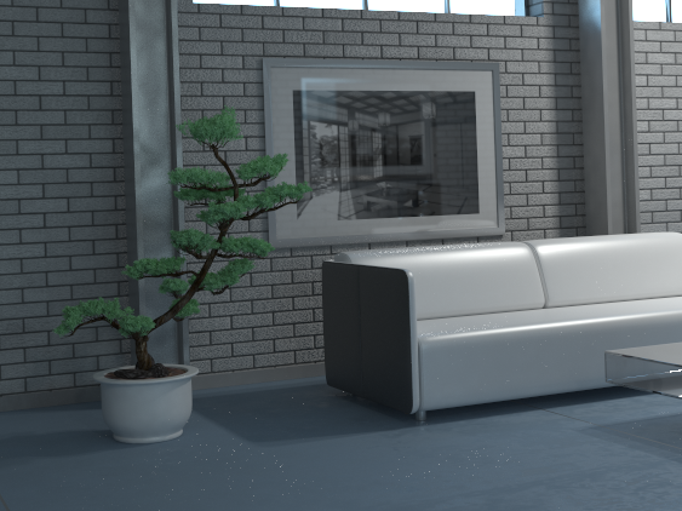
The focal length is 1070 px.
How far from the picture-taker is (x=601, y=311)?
515cm

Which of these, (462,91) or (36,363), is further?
(462,91)

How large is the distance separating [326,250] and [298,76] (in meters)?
0.95

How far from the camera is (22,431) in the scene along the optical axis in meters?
4.69

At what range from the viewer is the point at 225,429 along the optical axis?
4.62 meters

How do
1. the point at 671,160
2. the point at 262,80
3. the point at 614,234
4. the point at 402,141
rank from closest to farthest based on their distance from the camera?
the point at 262,80 → the point at 402,141 → the point at 614,234 → the point at 671,160

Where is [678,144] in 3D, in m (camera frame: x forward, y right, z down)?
(6.90, 2.16, -0.71)

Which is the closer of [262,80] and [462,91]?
[262,80]

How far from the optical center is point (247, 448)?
4262mm

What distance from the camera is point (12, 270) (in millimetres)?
5149

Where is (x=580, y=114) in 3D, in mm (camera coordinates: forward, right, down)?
(6565, 1464, -863)

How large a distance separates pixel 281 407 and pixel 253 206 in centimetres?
118

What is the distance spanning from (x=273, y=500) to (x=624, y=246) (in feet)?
9.76

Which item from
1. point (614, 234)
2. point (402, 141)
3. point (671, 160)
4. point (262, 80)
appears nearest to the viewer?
point (262, 80)

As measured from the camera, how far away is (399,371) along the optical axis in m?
4.61

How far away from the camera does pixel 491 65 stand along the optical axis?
6.25 metres

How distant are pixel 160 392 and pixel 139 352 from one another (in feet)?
0.75

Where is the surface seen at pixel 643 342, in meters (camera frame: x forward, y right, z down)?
(5.05, 1.40, 0.40)

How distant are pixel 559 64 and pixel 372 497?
3721 mm

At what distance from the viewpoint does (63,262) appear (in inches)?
207

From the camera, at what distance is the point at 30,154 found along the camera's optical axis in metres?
5.16

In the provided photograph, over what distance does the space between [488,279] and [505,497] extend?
200 centimetres

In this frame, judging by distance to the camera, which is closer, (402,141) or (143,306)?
(143,306)
